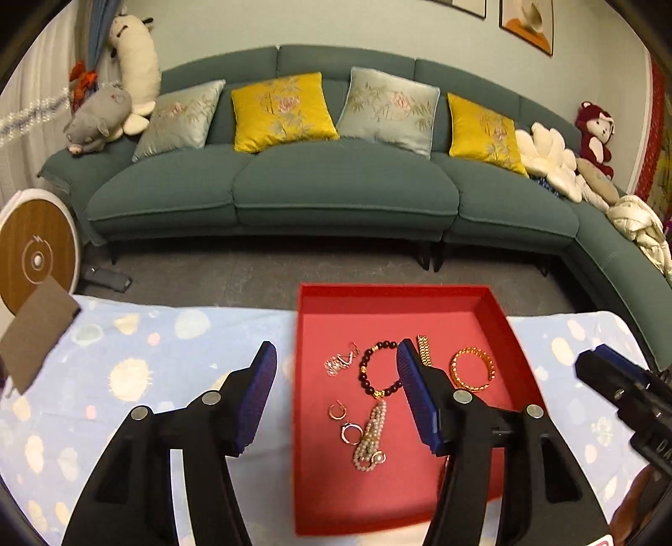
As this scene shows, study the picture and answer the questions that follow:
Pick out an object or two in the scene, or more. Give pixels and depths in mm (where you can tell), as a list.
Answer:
- green sofa [336, 189]: 705 mm
- hoop earring [335, 410]
- red tray [496, 313]: 276 mm

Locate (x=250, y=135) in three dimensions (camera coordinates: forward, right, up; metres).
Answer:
(0.860, -0.339, 0.571)

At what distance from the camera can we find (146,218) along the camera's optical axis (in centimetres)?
68.3

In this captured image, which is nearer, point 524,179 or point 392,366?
point 392,366

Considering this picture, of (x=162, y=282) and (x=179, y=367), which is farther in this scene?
(x=162, y=282)

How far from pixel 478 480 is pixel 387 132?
1116 mm

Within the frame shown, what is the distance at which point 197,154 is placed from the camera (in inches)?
31.51

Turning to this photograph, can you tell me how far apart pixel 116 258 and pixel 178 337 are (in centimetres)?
114.5

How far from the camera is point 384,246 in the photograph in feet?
3.58

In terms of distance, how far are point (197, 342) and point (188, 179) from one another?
668 mm

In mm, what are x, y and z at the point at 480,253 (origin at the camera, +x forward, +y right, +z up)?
(1119, 690, 142)

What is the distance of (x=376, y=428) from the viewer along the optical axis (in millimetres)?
200

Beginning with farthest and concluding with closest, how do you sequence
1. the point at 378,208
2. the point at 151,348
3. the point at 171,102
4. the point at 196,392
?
the point at 171,102 > the point at 378,208 > the point at 151,348 > the point at 196,392

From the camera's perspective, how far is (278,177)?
70.7 cm

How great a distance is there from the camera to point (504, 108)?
1.00 m

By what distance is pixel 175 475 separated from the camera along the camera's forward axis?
6.01 inches

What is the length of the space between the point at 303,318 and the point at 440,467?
22.0cm

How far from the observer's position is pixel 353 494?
16.4 centimetres
